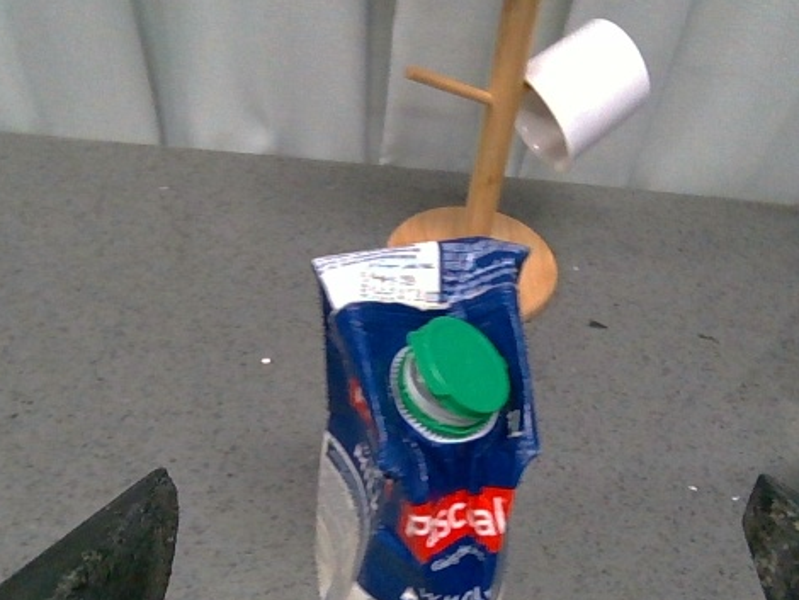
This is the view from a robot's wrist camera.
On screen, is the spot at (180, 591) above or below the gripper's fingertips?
Below
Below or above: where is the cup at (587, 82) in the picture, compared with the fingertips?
Above
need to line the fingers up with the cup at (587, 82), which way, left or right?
Right
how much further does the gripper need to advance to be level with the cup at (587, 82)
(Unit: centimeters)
About 35.9 centimeters
